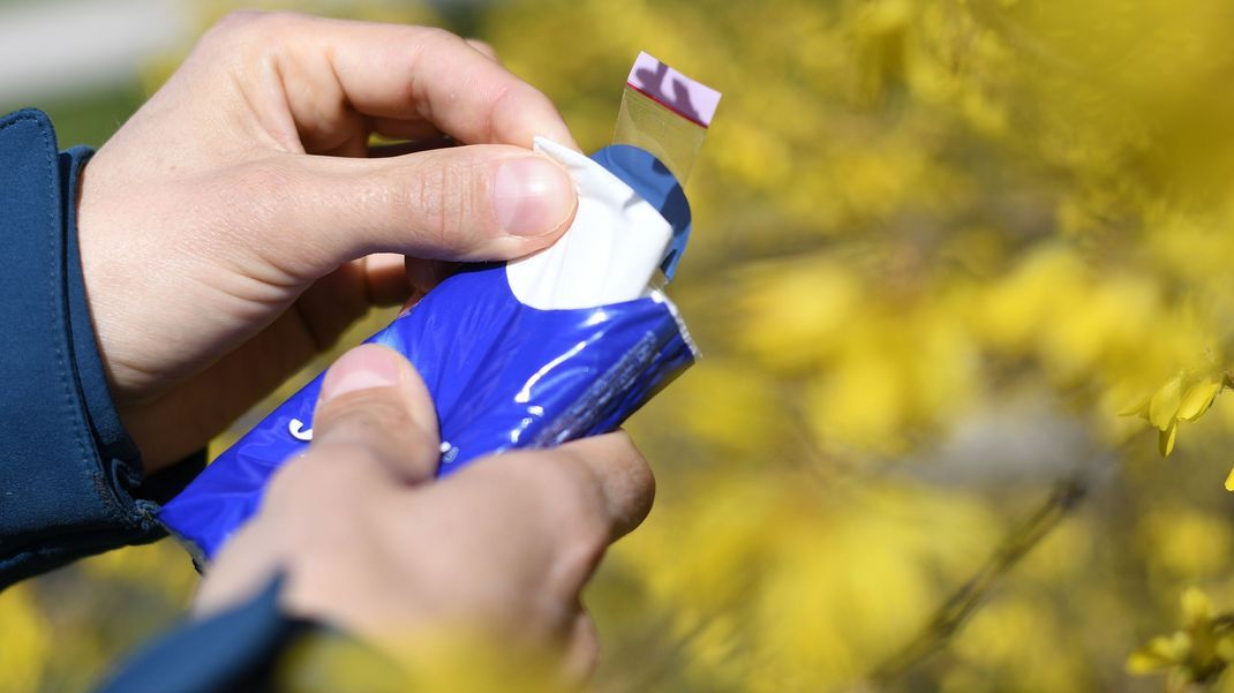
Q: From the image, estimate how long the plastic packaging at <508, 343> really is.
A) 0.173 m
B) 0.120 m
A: B) 0.120 m
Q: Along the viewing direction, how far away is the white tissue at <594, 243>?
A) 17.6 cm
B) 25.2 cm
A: B) 25.2 cm
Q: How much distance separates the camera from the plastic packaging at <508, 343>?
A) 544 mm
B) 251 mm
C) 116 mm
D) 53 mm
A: B) 251 mm
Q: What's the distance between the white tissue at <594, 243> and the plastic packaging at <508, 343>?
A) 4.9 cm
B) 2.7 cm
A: B) 2.7 cm
